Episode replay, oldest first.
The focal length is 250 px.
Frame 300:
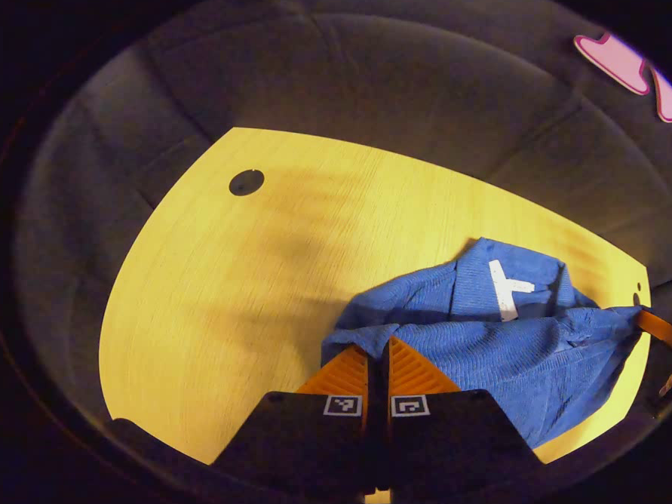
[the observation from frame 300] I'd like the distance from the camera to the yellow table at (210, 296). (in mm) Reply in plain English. Around 278 mm.
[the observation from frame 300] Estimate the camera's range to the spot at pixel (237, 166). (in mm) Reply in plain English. Roughly 389 mm.
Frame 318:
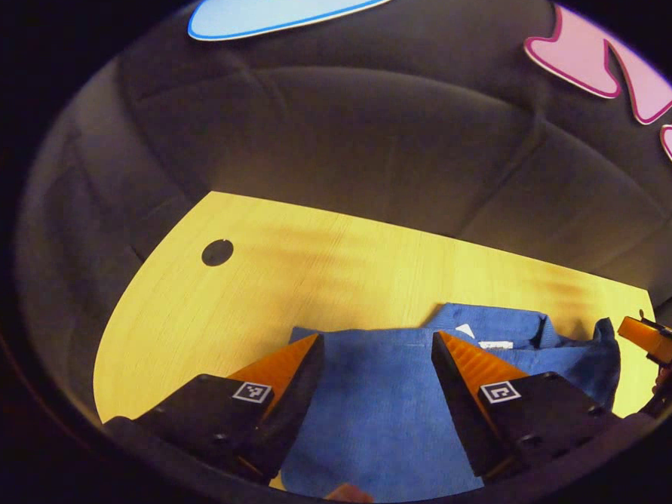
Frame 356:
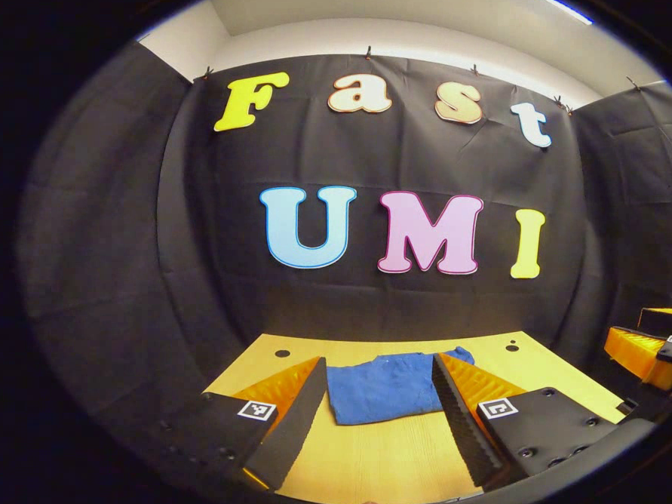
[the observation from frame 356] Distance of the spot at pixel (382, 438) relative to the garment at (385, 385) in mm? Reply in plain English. About 207 mm apart.
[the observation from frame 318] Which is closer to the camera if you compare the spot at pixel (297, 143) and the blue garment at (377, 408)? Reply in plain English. The blue garment at (377, 408) is nearer.
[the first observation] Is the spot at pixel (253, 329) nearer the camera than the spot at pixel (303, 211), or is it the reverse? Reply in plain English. That's the spot at pixel (253, 329).
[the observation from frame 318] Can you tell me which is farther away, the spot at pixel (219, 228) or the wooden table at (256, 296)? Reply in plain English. That's the spot at pixel (219, 228).
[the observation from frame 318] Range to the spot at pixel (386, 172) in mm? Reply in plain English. Close to 289 mm.
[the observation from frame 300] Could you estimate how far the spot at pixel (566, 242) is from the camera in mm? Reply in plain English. Close to 298 mm.
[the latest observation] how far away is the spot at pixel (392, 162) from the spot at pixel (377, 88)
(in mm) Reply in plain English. Just about 383 mm.
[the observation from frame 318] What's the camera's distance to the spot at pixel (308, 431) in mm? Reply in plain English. The camera is 185 mm from the spot at pixel (308, 431).
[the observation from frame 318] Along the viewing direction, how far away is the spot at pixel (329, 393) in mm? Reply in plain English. The spot at pixel (329, 393) sits about 216 mm away.
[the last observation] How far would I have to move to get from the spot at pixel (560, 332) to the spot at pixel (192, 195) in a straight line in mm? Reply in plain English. 1825 mm
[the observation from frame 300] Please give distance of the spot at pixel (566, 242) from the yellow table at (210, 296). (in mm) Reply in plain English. 596 mm or so.
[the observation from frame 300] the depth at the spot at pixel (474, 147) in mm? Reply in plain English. Roughly 274 mm.
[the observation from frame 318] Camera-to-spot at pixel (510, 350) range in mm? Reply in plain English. That's 221 mm.
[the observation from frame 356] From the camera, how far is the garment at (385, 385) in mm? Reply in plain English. 554 mm, roughly.
